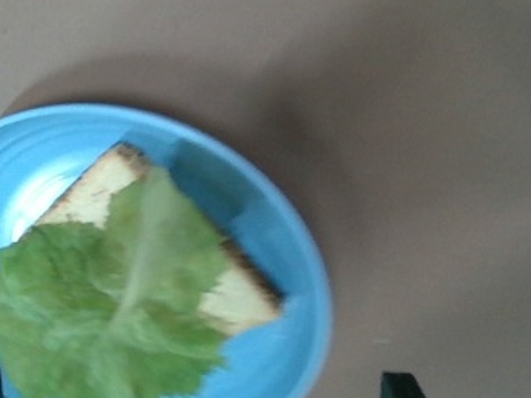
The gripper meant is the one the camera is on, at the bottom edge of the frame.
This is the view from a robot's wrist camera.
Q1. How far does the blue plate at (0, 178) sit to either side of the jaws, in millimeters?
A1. Left by 99 mm.

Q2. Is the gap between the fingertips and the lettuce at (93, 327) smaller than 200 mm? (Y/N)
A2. Y.

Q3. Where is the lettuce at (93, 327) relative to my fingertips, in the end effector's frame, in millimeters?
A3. Left by 55 mm, down by 35 mm, forward by 126 mm.

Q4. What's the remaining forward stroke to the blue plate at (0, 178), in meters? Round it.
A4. About 0.14 m.

